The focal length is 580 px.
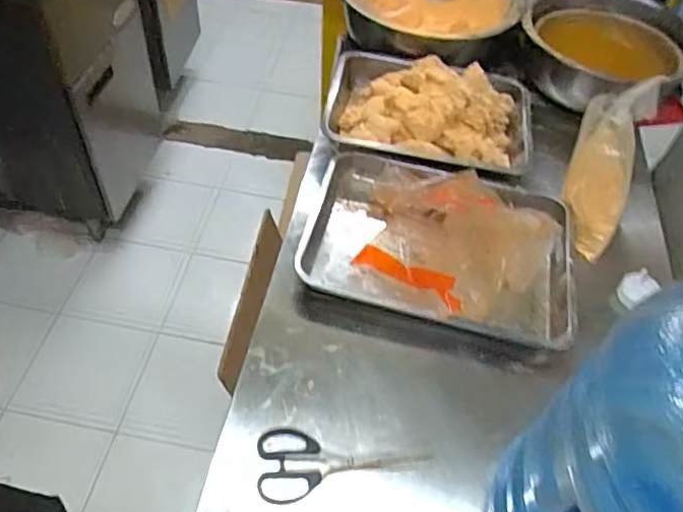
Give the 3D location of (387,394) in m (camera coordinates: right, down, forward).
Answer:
(0.059, 0.177, 0.739)

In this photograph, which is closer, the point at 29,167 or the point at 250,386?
the point at 250,386

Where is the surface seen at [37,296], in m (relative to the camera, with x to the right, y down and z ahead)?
(-0.858, 0.113, 1.625)

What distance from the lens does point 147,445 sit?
1.426 metres

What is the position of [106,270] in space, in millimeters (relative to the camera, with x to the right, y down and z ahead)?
(-688, 43, 1686)

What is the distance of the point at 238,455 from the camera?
25.82 inches

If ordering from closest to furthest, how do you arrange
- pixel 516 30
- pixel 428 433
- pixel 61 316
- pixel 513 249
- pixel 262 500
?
pixel 262 500, pixel 428 433, pixel 513 249, pixel 516 30, pixel 61 316

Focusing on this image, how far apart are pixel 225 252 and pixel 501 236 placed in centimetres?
109.6

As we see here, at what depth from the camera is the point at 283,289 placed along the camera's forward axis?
81.9 cm

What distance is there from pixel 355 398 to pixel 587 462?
29.5 cm

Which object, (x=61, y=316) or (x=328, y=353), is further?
(x=61, y=316)

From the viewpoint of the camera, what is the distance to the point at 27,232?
1675 mm

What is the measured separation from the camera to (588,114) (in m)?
0.866

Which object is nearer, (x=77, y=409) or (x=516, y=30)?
(x=516, y=30)

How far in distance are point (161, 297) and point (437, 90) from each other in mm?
1046

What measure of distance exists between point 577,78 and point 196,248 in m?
1.132

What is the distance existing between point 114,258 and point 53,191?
0.251 m

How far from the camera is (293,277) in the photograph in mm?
824

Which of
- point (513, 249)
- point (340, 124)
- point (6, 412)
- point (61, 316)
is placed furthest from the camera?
point (61, 316)

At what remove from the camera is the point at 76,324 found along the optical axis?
62.83 inches

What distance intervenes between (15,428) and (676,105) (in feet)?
7.553

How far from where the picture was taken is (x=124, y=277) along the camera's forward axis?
1.676 meters

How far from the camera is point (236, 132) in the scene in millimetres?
2113
